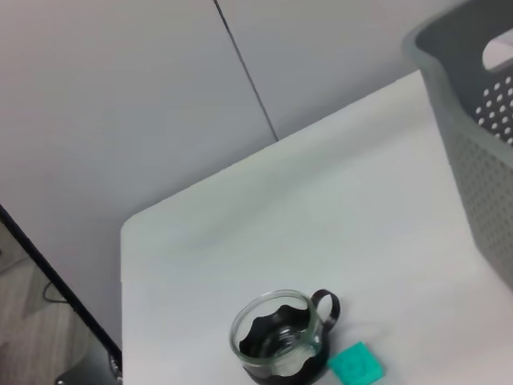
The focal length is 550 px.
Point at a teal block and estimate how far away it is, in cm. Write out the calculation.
Location: (355, 367)
Endpoints: (339, 379), (374, 355)
Span in pixels = sqrt((374 - 339)^2 + (379 - 355)^2) = 42 px
Actual span: about 3.2 cm
Distance from the camera = focal length * actual span / span in pixels = 550 * 3.2 / 42 = 41.9 cm
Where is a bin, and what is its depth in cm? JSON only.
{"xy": [476, 126], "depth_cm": 33.7}
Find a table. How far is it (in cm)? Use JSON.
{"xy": [294, 237], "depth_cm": 59.9}
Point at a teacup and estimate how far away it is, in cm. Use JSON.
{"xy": [281, 339], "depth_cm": 46.6}
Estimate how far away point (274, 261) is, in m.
0.581
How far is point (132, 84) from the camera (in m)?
0.752
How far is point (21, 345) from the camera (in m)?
2.066
